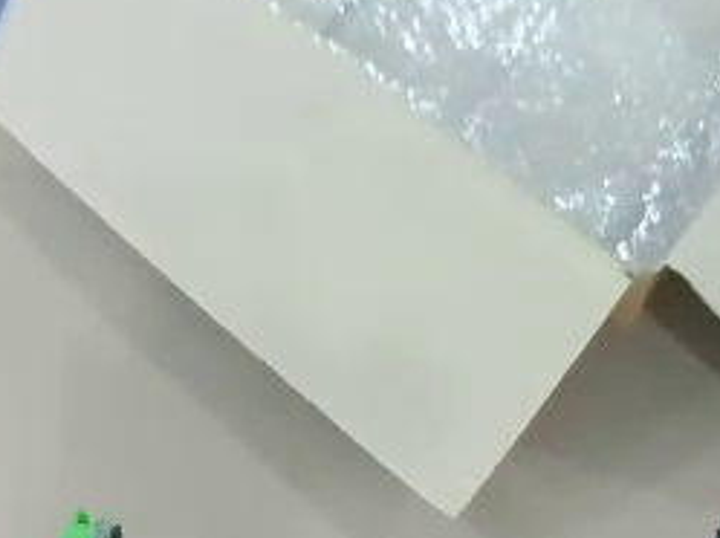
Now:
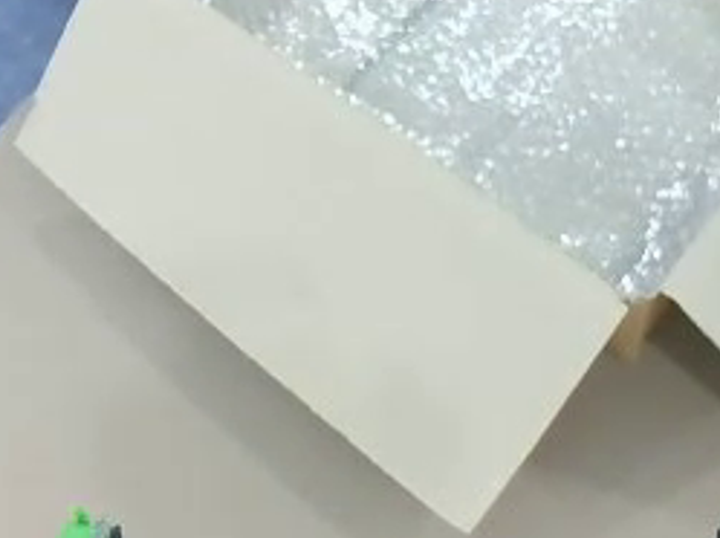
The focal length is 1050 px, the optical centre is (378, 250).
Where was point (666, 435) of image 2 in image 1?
[662, 411]
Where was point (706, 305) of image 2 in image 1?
[713, 279]
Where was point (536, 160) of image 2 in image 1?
[527, 114]
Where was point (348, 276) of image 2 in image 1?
[326, 240]
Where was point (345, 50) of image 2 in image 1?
out of view
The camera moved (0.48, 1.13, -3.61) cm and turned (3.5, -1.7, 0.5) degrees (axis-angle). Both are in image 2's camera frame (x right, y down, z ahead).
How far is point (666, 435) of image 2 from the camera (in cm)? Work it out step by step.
Same point in image 1: (662, 411)
Lens distortion: too large to triangulate
Estimated depth ≈ 49.9 cm
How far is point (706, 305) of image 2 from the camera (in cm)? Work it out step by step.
Same point in image 1: (713, 279)
Lens distortion: too large to triangulate
Estimated depth ≈ 42.1 cm
